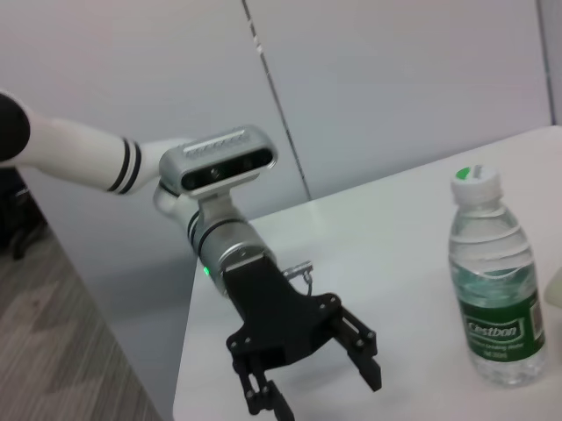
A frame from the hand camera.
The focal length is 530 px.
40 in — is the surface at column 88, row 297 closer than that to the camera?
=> Nope.
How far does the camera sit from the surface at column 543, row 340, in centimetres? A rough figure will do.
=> 41 cm or so.
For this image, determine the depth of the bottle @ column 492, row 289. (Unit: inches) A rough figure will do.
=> The bottle @ column 492, row 289 sits about 15 in away.
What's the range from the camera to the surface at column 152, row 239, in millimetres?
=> The depth is 849 mm.
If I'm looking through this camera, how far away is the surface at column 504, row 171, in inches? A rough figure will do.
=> Estimated at 29 in.
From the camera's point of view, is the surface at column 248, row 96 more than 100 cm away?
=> Nope.
